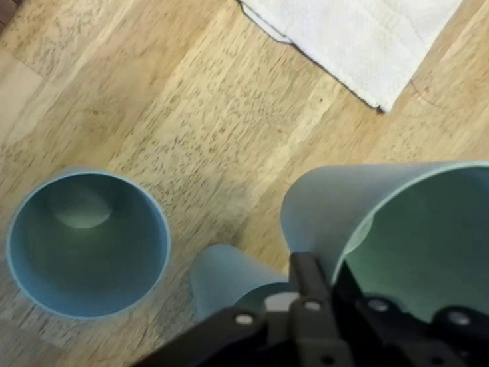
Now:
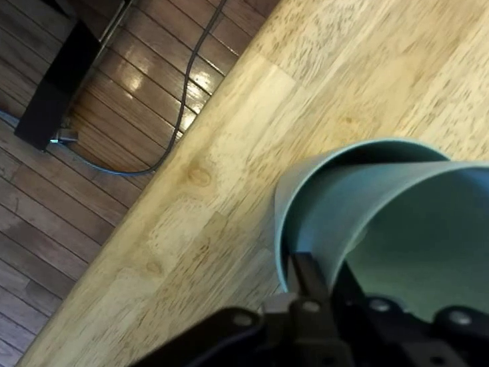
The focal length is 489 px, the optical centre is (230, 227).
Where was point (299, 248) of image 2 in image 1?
moved
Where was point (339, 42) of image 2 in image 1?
[81, 44]
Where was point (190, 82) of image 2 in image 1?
hidden
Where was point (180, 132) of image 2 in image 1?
hidden
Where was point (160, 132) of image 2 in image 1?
out of view
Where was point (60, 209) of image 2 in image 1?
out of view
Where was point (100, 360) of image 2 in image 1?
out of view
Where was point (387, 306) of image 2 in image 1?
on the gripper
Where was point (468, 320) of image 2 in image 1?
on the gripper
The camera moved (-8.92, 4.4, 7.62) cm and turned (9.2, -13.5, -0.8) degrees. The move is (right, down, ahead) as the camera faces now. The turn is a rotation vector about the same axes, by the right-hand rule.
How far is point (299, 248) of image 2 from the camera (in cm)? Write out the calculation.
Match in image 1: it moved, so can't triangulate
Estimated depth ≈ 19.4 cm
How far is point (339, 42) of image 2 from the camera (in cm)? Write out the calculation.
Match in image 1: (81, 44)
Lens distortion: small
Without the rotation = (81, 44) rotated by (-9.2, 13.5, 0.8) degrees = (206, 134)
Shift in x = 206 − 339 = -133 px
Pixels from centre = 206 − 230 = -24 px
Depth = (focal length × move right − pixels from centre × move ahead) ÷ shift = (489 × (-8.92) − (-24) × 7.62) ÷ (-133) = (-4361.88 − (-182.88)) ÷ (-133) = -4179 ÷ (-133) = 31.4 cm
